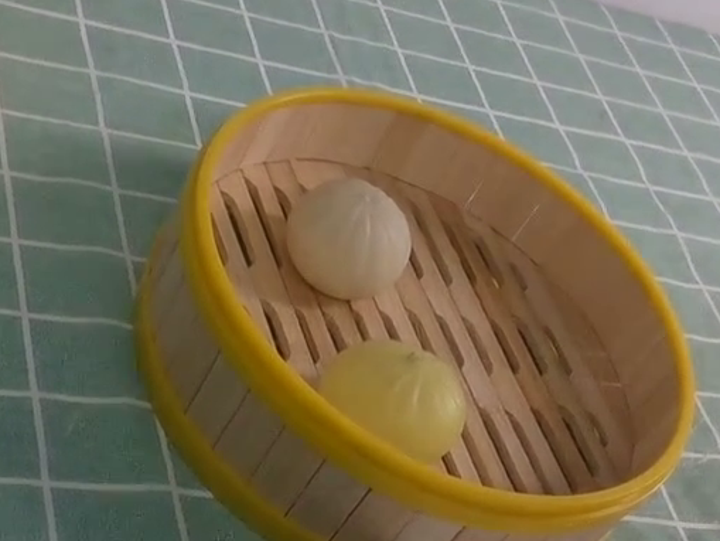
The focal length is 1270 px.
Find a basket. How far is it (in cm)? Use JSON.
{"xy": [529, 298], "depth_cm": 58.4}
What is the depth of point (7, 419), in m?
0.46
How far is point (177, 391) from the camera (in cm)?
47.5
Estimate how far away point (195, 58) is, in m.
0.65
